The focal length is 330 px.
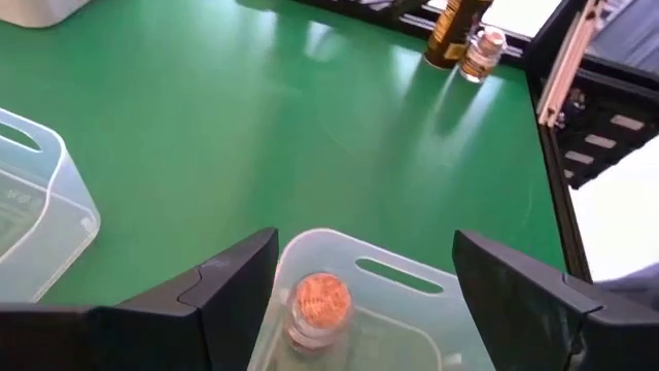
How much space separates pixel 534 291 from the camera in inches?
2.67

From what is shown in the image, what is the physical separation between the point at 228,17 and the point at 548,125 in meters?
0.430

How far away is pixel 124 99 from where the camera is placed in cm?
31.7

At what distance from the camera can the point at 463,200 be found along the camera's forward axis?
0.326 metres

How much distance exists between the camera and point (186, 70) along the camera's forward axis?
0.353 meters

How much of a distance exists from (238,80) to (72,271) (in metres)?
0.232

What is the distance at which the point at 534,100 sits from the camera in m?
0.445

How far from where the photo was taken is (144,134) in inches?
11.75

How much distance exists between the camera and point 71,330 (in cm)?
3.5

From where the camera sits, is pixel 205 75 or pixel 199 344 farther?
pixel 205 75

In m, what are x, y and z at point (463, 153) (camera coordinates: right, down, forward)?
(0.144, -0.039, 0.364)

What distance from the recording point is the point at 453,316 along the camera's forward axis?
213 mm

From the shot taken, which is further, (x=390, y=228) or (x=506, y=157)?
(x=506, y=157)

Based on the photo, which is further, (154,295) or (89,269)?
(89,269)

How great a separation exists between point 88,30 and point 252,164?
0.251m

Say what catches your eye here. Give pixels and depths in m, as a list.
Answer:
- pinkish-brown-lidded spice jar (321, 302): 0.182 m

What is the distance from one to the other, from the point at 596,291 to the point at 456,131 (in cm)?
33.9

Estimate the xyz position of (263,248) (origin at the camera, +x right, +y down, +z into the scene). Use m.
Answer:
(-0.019, 0.016, 0.091)
